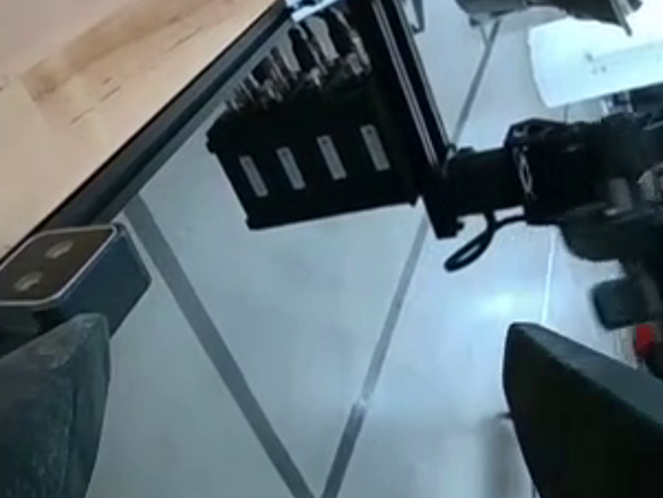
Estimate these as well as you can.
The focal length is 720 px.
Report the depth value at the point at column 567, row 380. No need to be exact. around 9cm
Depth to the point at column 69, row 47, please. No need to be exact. around 30cm
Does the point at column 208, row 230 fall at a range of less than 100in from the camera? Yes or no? yes
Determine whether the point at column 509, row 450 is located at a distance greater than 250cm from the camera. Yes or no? yes
